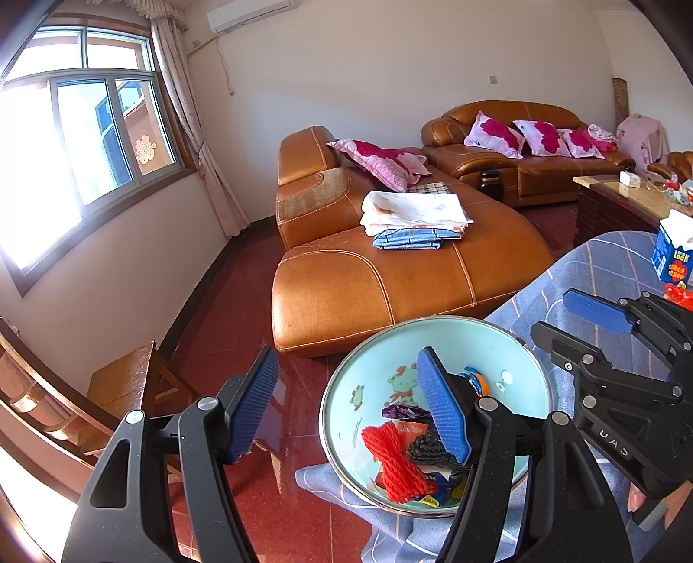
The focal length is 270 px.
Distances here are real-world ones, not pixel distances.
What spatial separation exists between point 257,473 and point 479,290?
0.932 meters

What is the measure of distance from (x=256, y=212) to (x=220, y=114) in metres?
1.077

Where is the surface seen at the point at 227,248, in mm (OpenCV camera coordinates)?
(-1086, -324, 2240)

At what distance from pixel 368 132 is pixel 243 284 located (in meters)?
1.703

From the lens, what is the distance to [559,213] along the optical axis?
4.921 feet

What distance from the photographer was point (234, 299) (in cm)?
168.1

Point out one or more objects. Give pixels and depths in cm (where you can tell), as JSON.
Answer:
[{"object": "light-blue bowl", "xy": [377, 377], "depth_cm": 31.2}, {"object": "orange leather sofa", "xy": [390, 286], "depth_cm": 76.5}, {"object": "red mesh net", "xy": [394, 459]}]

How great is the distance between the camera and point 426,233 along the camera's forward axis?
80.3cm

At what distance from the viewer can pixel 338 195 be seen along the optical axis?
3.448 feet

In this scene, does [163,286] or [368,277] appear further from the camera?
[163,286]

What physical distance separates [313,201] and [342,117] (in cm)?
153.7

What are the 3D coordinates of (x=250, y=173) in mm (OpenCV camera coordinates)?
(-905, -1046, 2253)

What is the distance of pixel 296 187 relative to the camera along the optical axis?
111.5 centimetres

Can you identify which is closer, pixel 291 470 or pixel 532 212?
pixel 291 470

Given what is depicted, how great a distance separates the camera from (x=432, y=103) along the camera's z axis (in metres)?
1.983

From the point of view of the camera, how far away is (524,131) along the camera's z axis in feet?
5.414

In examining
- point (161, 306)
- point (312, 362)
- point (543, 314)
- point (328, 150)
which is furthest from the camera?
point (161, 306)

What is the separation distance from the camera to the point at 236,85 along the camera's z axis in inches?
70.19
